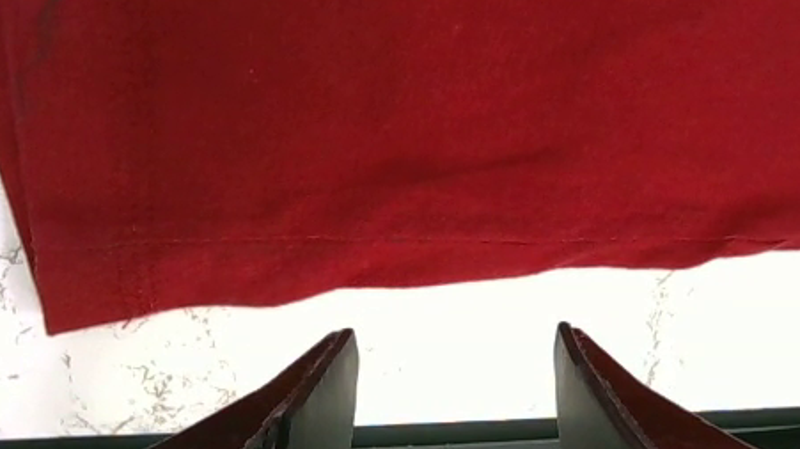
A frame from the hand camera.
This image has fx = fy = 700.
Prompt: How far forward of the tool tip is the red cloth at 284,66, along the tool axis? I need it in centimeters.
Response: 5.1 centimeters in the pointing direction.

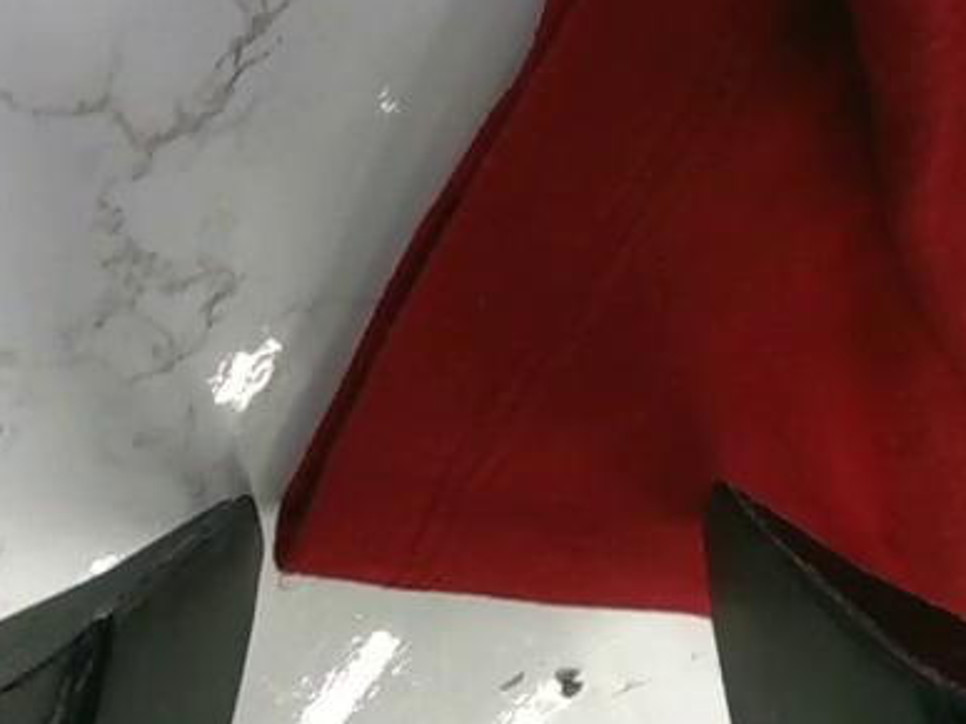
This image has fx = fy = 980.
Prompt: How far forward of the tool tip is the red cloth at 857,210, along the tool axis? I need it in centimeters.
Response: 2.6 centimeters in the pointing direction.

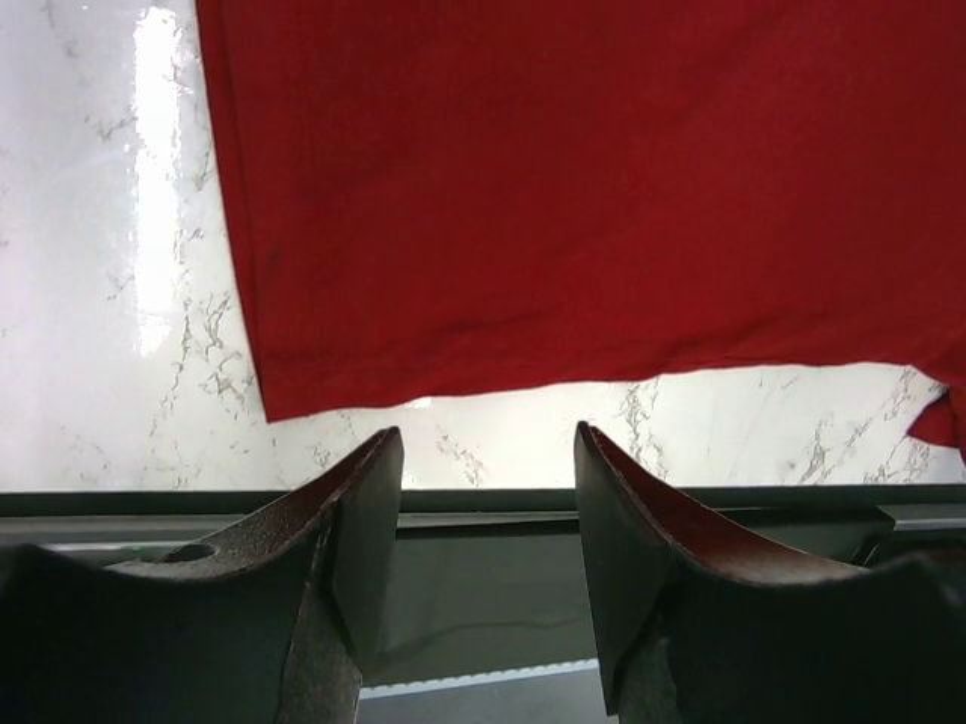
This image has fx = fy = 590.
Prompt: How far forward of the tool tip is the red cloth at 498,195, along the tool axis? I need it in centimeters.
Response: 13.4 centimeters in the pointing direction.

